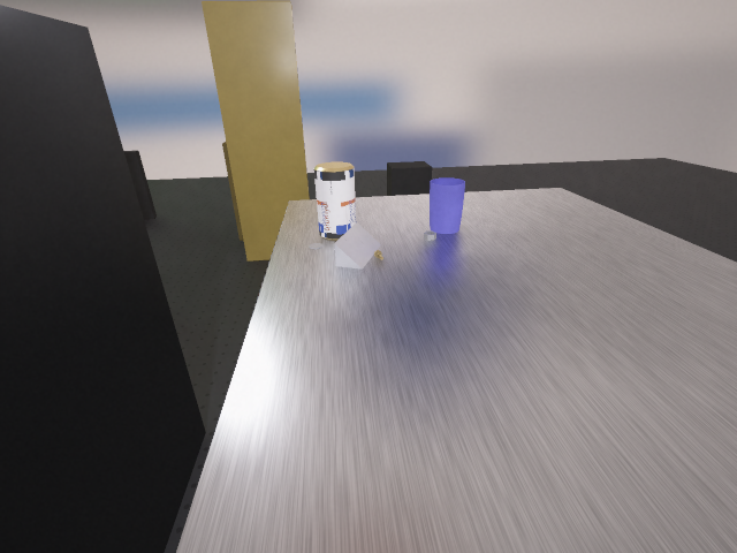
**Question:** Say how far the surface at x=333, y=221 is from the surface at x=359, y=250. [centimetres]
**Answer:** 9.1

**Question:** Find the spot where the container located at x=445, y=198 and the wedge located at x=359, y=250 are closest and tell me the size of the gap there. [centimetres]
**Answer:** 11.1

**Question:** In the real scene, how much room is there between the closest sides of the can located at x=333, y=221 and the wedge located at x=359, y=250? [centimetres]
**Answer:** 2.0

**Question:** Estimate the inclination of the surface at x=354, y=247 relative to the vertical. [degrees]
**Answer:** 49

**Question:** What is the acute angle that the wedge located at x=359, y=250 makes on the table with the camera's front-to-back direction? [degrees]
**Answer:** 18

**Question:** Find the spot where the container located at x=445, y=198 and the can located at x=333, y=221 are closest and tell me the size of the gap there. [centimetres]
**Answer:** 13.1

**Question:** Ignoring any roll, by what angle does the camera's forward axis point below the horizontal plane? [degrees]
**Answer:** 26

